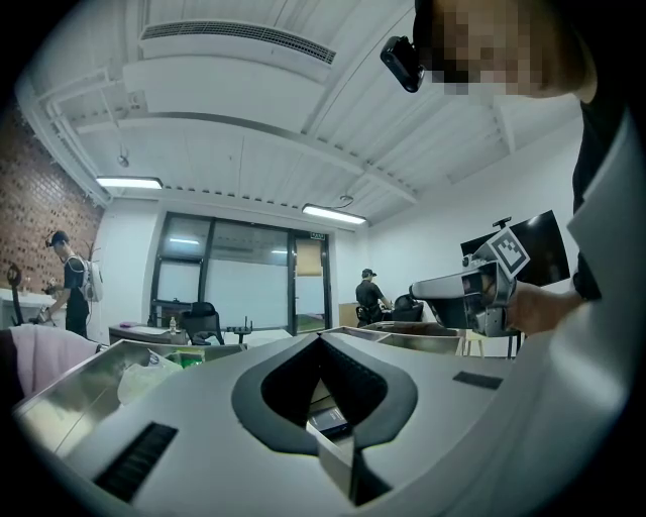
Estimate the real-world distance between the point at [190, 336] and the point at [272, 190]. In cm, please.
Roughly 249.8 cm.
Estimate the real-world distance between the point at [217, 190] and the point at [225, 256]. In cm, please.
Roughly 125.3 cm.
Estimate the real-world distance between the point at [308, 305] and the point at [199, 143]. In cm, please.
Roughly 338.3 cm.
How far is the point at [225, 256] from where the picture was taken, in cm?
The depth is 264.4 cm.
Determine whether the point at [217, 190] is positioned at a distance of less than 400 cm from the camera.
Yes.
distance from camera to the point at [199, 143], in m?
Estimated at 1.342 m.
